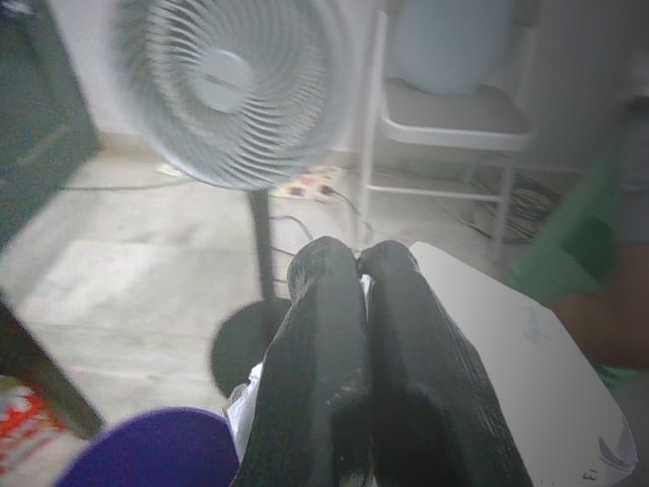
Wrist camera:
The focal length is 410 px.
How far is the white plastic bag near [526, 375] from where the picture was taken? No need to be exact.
10 centimetres
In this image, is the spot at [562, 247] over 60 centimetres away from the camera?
yes
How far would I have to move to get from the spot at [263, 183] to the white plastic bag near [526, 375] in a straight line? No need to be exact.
42 centimetres
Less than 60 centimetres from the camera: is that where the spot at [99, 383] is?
no
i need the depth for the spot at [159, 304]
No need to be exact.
102 centimetres
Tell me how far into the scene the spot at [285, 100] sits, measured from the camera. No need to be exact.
44 centimetres
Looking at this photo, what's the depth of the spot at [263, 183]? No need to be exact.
49 centimetres
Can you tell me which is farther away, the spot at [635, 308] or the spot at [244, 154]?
the spot at [635, 308]
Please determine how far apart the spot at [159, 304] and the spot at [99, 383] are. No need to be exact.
21 centimetres
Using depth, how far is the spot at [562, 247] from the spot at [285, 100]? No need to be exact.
76 centimetres
